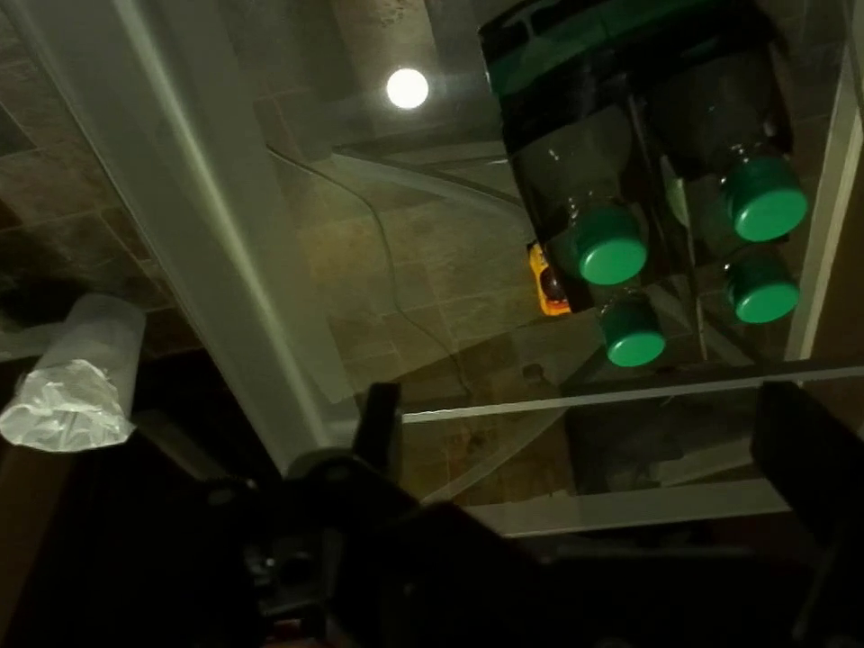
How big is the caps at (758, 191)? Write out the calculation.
Physical span ≈ 3.2 cm
Edges: (741, 156), (781, 237)
Span in the image = √((781 - 741)² + (237 - 156)²) = 90 px
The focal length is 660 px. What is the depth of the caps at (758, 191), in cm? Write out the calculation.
Distance = focal length · physical span / span in the image = 660 · 3.2 / 90 = 23.5 cm
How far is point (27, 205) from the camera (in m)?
1.363
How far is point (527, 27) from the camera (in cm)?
30.7
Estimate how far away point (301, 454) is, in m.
0.655
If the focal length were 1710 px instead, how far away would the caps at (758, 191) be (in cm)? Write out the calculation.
Distance = focal length · physical span / span in the image = 1710 · 3.2 / 90 = 60.8 cm
